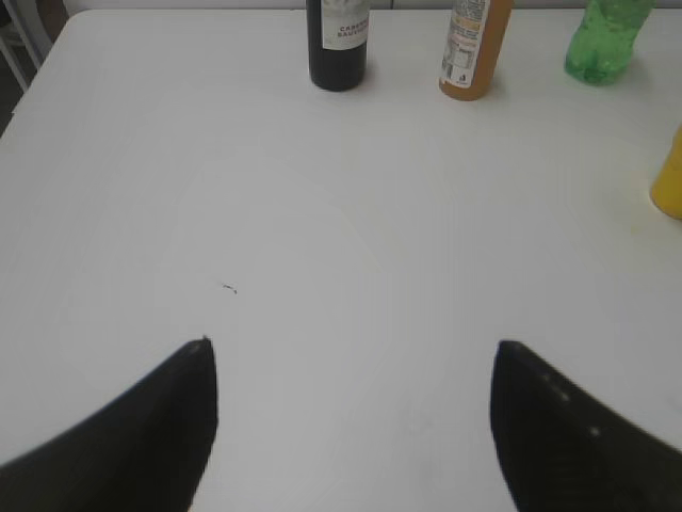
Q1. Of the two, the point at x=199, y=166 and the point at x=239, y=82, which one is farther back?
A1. The point at x=239, y=82.

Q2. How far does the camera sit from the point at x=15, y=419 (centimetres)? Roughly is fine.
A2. 32 cm.

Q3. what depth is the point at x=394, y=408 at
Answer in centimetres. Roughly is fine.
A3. 33 cm.

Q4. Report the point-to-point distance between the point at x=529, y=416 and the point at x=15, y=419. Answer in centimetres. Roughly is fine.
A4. 33 cm.

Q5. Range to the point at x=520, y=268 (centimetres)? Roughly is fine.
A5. 40 cm.

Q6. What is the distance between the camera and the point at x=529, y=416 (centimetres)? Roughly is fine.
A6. 10 cm.

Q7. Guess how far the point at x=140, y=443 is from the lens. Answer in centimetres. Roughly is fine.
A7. 8 cm.

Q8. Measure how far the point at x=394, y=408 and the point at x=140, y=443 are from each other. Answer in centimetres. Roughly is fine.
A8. 26 cm.

